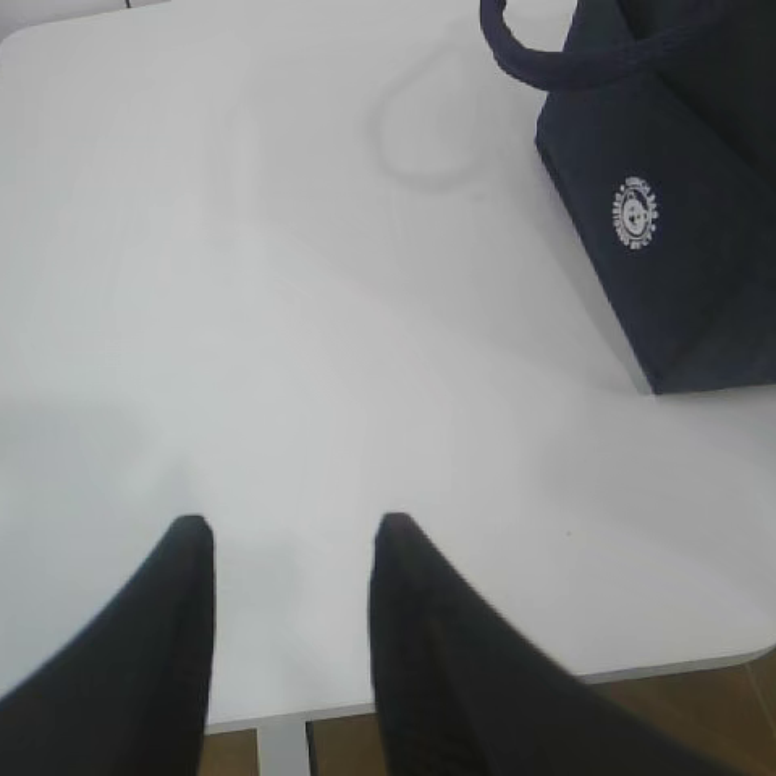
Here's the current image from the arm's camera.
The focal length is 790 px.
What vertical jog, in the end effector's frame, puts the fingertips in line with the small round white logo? up 4 millimeters
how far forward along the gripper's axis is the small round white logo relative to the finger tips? 290 millimeters
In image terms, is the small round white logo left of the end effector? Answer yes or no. no
